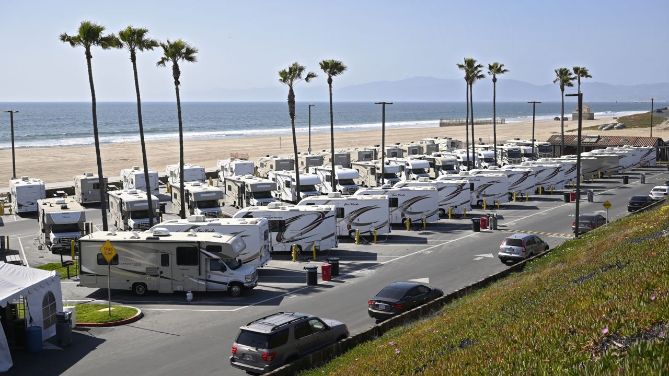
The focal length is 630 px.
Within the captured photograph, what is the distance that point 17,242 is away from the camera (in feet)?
109

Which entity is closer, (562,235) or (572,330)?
(572,330)

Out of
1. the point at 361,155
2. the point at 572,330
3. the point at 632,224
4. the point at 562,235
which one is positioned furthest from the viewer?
the point at 361,155

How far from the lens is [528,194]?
1911 inches

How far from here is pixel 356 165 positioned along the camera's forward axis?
5159 centimetres

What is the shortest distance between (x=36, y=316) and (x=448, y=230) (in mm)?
23275

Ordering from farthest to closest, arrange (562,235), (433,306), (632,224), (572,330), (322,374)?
(562,235)
(632,224)
(433,306)
(322,374)
(572,330)

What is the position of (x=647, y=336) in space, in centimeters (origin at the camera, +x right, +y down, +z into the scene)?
(447, 212, 897)

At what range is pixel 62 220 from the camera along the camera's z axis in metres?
31.0

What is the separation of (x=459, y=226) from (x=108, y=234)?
66.9 feet

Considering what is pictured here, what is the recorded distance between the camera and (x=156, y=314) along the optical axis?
69.4ft

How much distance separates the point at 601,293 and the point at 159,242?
635 inches

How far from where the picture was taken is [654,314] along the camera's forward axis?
9.49 metres

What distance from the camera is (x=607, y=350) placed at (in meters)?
8.78

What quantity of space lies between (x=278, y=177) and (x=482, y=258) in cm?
2048

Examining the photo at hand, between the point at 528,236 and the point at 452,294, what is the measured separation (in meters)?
8.97

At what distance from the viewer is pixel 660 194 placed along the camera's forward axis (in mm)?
42969

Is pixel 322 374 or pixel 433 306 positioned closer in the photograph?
pixel 322 374

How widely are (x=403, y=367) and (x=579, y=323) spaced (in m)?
3.22

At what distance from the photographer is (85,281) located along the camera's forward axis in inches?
926

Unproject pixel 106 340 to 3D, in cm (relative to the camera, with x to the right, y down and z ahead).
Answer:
(-672, 449, 1850)

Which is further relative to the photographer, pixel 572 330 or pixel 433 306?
pixel 433 306

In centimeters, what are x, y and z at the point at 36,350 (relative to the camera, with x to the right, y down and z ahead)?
(-825, 449, 1738)
